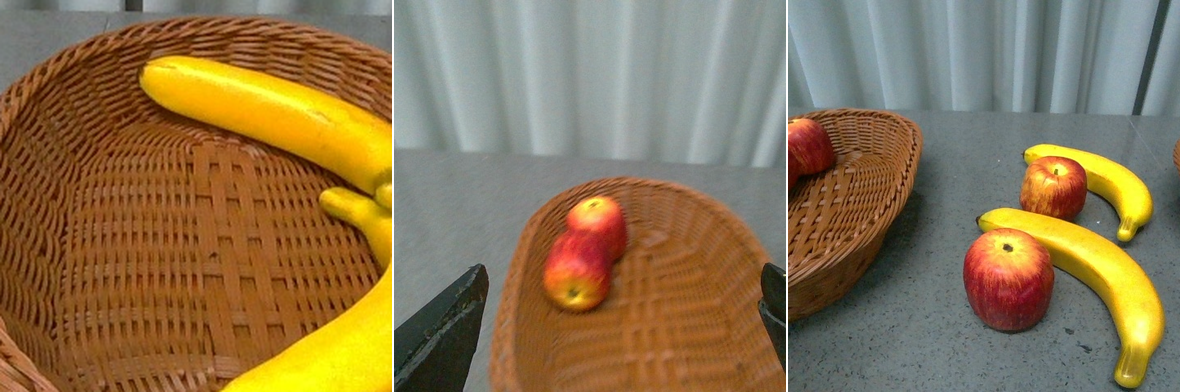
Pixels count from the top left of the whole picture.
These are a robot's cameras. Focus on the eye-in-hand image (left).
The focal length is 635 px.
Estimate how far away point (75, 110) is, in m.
0.381
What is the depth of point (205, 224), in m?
0.330
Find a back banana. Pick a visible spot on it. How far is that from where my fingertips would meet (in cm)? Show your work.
Where the fingertips would meet: pixel (162, 260), depth ≈ 10.0 cm
Back banana: pixel (280, 120), depth ≈ 36.3 cm
Ahead = object depth − fingertip depth = 36.3 − 10.0 = 26.3 cm
Right of the fingertips ≈ 8.8 cm
Down from the fingertips ≈ -2.2 cm
Distance = √(ahead² + right² + down²) = √(26.3² + 8.8² + (-2.2)²) = 27.8 cm
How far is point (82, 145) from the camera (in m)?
0.378
